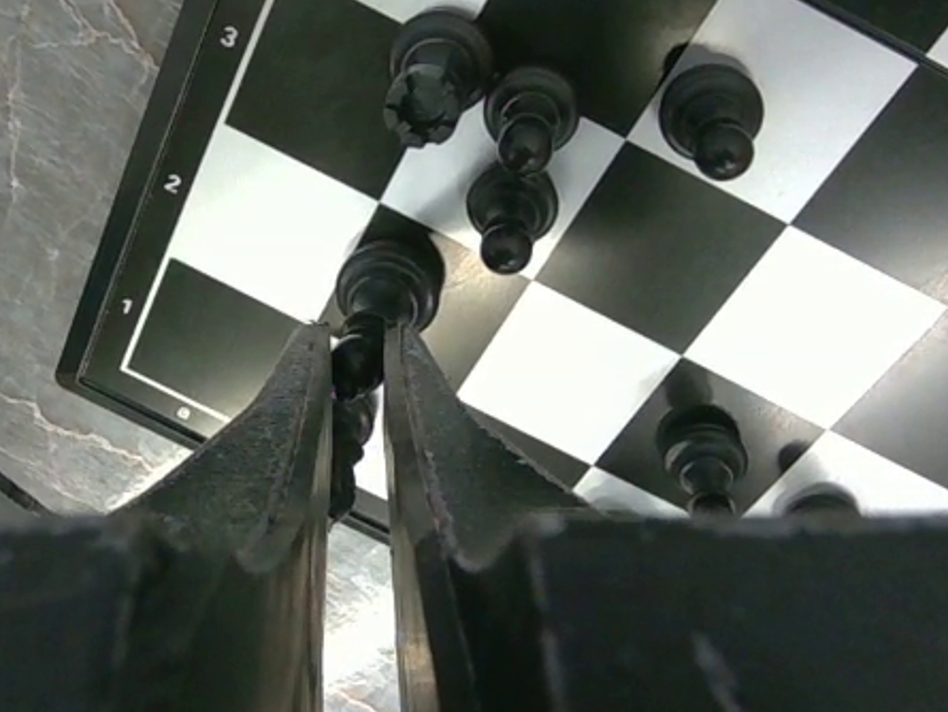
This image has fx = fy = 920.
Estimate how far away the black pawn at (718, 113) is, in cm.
14.9
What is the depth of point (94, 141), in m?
0.193
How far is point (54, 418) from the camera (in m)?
0.233
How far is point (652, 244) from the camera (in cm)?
16.2
